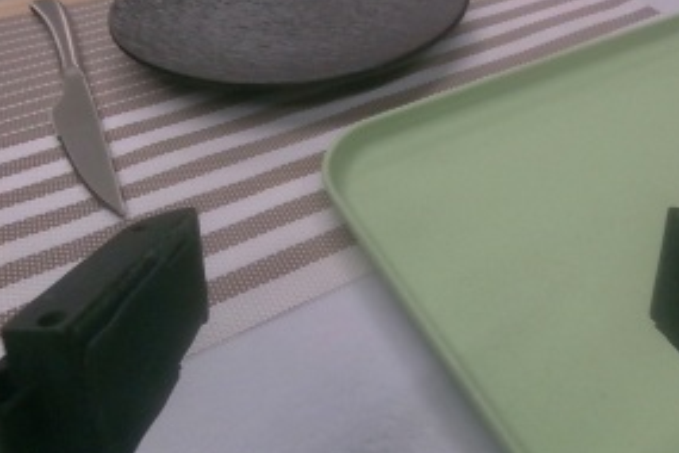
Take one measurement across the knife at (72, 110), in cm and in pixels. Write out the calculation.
Real size ≈ 2.0 cm
Edges: (54, 116), (95, 103)
Size in pixels = √((95 − 54)² + (116 − 103)²) = 43 px
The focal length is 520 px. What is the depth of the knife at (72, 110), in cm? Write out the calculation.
Distance from the camera = focal length × real size ÷ size in pixels = 520 × 2.0 ÷ 43 = 24.2 cm
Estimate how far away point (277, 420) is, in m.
0.153
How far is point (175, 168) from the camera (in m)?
0.231
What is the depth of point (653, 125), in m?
0.245
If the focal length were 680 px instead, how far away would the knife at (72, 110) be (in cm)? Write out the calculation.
Distance from the camera = focal length × real size ÷ size in pixels = 680 × 2.0 ÷ 43 = 31.6 cm
